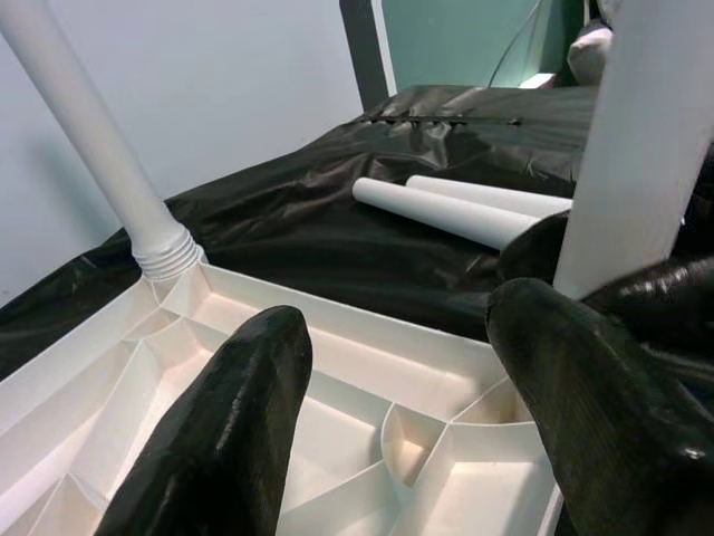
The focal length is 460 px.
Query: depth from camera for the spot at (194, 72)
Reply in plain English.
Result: The depth of the spot at (194, 72) is 22.3 in.
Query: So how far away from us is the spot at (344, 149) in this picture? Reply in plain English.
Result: The spot at (344, 149) is at a depth of 19.6 in.
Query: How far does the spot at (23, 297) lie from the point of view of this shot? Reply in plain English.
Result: The image puts the spot at (23, 297) at a depth of 15.6 in.
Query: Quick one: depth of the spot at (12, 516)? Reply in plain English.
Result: From the lens, the spot at (12, 516) is about 8.6 in away.
